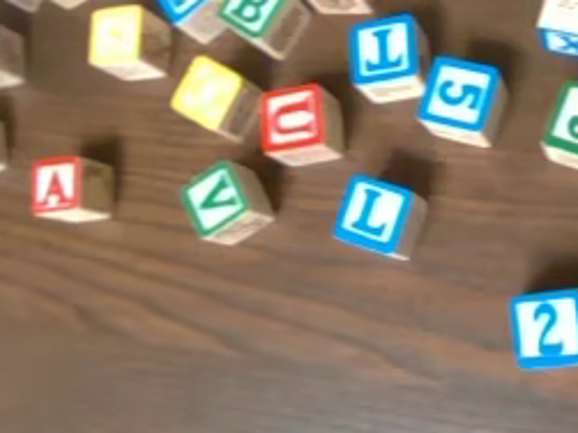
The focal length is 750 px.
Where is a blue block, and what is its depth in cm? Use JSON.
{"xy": [549, 314], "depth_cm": 30.4}
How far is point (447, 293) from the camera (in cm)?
34.9
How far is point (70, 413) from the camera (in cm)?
40.6
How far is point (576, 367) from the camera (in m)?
0.326
